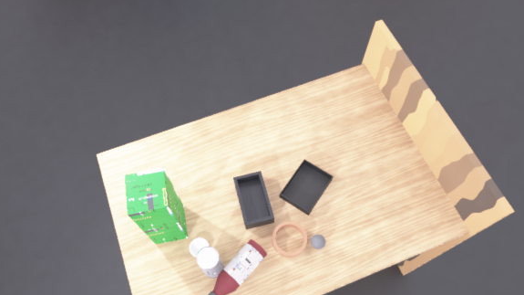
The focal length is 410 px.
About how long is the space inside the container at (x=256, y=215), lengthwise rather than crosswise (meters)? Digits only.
0.125
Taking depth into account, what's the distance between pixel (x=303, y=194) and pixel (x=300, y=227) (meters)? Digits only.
0.108
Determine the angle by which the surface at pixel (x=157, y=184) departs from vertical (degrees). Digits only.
90
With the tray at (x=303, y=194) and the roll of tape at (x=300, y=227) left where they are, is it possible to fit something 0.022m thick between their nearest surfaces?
yes
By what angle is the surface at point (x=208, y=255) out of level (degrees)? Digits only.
0
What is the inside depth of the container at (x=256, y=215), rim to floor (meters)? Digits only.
0.032
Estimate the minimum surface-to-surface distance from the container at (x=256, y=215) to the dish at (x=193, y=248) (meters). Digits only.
0.107
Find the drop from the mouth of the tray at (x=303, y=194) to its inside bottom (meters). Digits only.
0.024
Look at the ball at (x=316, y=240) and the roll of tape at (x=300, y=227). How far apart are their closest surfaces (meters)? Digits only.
0.009
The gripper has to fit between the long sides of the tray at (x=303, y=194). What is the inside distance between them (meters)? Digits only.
0.092
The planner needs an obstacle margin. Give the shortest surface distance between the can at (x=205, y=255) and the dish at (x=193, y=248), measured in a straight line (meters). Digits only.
0.013
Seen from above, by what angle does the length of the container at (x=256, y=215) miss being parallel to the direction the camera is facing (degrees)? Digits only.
14
